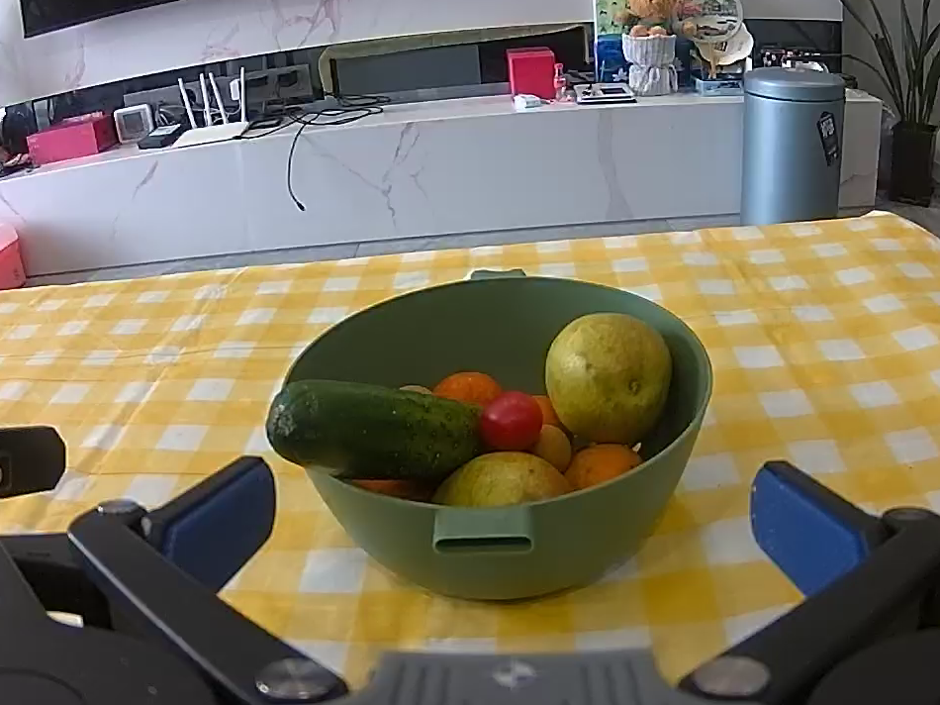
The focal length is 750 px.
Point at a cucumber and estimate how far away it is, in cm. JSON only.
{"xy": [374, 430], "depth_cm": 26.4}
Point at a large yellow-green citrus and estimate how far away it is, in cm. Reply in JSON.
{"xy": [609, 377], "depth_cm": 33.2}
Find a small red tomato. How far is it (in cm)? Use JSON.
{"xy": [513, 420], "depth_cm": 32.6}
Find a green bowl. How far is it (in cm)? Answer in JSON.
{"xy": [626, 494], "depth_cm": 26.7}
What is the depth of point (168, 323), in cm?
59.4
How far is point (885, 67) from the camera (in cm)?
188.3
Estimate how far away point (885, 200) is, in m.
1.943
